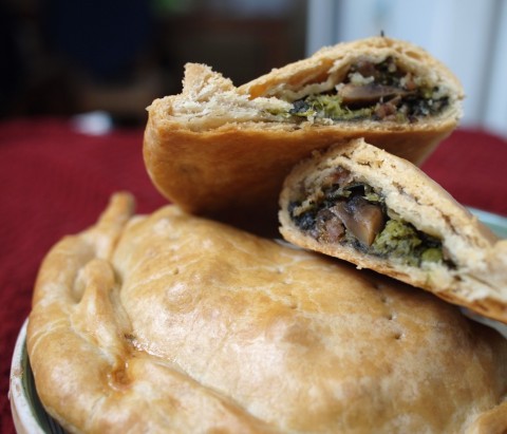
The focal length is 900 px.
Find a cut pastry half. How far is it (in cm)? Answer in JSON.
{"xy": [293, 119], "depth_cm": 27.4}
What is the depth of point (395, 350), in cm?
24.5
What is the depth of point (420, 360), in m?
0.245
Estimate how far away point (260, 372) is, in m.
0.237
